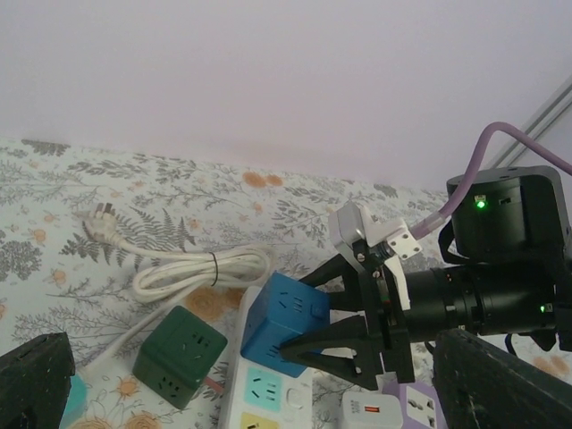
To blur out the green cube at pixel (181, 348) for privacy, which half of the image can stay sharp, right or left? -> right
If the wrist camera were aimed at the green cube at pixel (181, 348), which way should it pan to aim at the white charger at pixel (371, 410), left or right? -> right
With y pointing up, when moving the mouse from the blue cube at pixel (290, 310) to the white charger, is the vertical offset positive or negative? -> negative
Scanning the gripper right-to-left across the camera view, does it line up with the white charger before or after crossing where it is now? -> before
